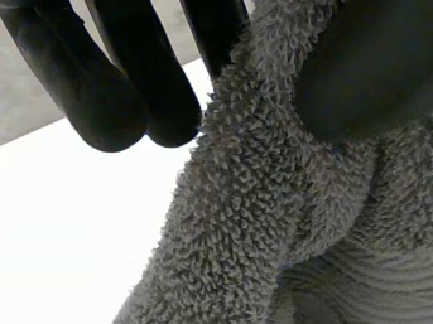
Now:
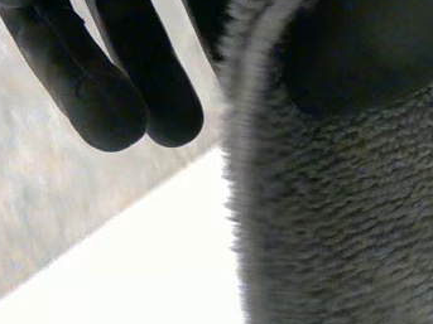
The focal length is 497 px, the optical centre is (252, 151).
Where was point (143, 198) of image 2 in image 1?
[14, 138]
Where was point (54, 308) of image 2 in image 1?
out of view
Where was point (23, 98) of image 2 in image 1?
out of view
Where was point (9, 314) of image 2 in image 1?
out of view
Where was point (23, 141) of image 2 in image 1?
out of view
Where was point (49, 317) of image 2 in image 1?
out of view
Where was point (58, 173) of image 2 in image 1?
out of view
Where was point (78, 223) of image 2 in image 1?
out of view
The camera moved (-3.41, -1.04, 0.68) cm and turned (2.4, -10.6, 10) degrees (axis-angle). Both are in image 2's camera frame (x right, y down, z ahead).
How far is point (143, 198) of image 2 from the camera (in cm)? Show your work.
Same point in image 1: (14, 138)
Lens distortion: small
Corrected for the turn = (14, 138) rotated by (-2.4, 10.6, -10) degrees = (121, 190)
Disparity in x = 121 - 143 = -22 px
Pixels from centre = 121 - 252 = -131 px
Depth = (focal length · move right - pixels from centre · move ahead) / disparity = (497 · (-3.41) - (-131) · 0.68) / (-22) = (-1694.77 - (-89.08)) / (-22) = -1605.69 / (-22) = 73.0 cm
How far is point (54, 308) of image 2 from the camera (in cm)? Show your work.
Same point in image 1: out of view, so can't triangulate
Estimated depth ≈ 56.5 cm
